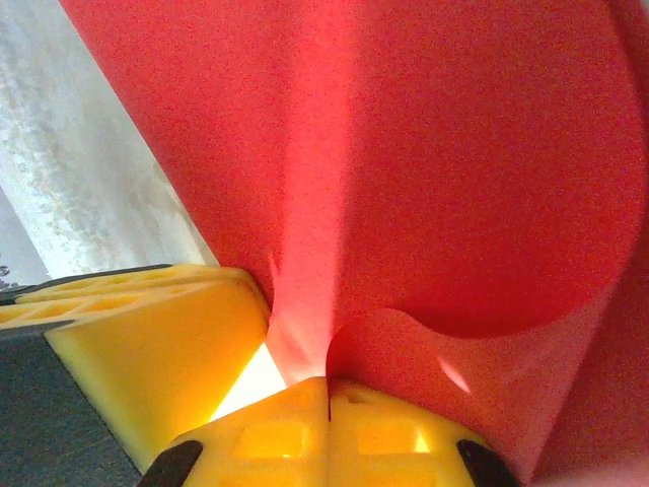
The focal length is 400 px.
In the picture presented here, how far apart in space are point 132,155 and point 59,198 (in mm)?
155

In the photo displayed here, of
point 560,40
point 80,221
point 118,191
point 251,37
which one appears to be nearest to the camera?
point 560,40

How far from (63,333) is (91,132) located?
0.104 meters

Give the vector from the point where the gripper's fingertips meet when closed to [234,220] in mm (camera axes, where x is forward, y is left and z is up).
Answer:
(1, 22, 42)

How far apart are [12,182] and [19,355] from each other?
1.322 feet

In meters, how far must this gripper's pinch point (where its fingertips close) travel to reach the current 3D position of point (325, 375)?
0.005

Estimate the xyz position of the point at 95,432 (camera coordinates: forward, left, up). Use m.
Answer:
(0.070, 0.041, -0.033)

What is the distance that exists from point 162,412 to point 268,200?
4.5cm

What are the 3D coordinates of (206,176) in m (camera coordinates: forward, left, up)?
(0.095, 0.028, 0.017)

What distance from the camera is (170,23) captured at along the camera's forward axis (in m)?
0.078

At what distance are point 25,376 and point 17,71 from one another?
0.179 meters

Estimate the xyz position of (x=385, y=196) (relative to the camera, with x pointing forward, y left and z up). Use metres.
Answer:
(0.059, -0.009, 0.008)

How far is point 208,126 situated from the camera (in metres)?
0.085

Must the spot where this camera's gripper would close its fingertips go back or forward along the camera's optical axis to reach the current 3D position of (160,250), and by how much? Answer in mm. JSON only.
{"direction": "forward", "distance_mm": 51}

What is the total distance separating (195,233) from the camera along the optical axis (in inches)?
4.55

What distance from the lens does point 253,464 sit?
58mm

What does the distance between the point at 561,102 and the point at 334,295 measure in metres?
0.051

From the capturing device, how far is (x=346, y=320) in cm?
7.8

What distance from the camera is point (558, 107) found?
39 millimetres

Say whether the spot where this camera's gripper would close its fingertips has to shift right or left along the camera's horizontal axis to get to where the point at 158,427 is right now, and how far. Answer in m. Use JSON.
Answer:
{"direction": "left", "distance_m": 0.031}

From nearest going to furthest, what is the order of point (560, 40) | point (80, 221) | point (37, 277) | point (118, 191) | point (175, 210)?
point (560, 40) → point (175, 210) → point (118, 191) → point (80, 221) → point (37, 277)

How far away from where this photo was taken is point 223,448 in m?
0.062

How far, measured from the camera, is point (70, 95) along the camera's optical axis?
14.4cm

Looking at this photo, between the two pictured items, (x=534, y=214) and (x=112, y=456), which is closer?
(x=534, y=214)

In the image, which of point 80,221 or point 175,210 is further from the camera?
point 80,221

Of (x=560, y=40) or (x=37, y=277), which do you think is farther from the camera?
(x=37, y=277)

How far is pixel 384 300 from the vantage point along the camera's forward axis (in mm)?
68
